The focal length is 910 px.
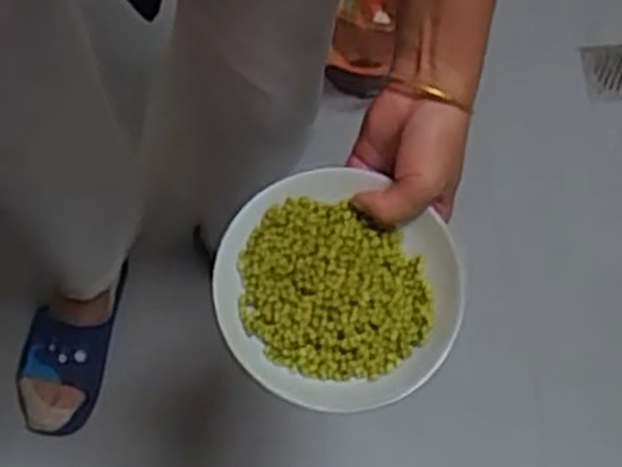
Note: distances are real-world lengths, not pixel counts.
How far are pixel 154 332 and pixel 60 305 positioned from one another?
0.539 ft

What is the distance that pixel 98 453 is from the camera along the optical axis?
1177 millimetres

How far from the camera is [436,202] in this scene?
23.20 inches

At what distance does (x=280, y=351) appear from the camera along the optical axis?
58.0 centimetres

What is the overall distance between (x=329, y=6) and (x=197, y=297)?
60.0cm

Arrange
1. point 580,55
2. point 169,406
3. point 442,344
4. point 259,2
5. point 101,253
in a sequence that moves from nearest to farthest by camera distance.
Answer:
point 442,344 → point 259,2 → point 101,253 → point 169,406 → point 580,55

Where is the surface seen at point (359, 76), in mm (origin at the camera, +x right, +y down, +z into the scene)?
(66, -210, 1229)

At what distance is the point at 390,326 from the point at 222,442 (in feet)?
2.13

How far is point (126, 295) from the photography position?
1.24 meters

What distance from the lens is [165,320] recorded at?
1229mm

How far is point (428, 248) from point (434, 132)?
0.249ft

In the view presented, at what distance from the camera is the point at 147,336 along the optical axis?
1.23 meters

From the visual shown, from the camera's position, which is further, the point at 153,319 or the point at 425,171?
the point at 153,319

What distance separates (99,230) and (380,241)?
1.705 ft

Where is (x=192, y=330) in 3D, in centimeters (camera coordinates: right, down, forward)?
(-16.0, 13.1, 122.4)

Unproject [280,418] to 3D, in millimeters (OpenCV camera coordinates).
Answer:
(-40, 243, 1185)

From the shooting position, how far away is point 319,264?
0.58m

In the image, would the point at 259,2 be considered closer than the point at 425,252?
No

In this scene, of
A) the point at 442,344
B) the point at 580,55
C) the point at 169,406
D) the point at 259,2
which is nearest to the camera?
the point at 442,344

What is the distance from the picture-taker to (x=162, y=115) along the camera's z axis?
1022 mm

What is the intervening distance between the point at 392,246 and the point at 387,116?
0.281ft

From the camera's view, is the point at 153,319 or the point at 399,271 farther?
the point at 153,319

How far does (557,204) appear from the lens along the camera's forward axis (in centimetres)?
134.8
